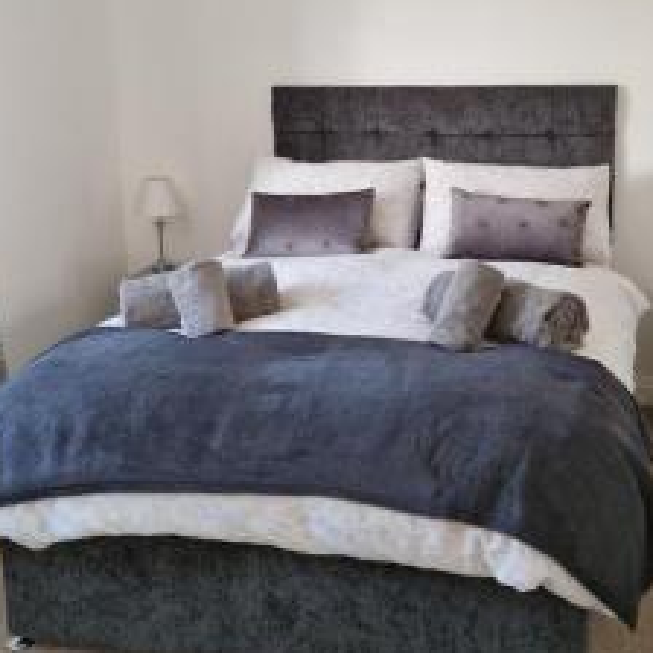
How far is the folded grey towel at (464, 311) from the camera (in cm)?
255.3
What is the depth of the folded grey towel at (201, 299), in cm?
265.8
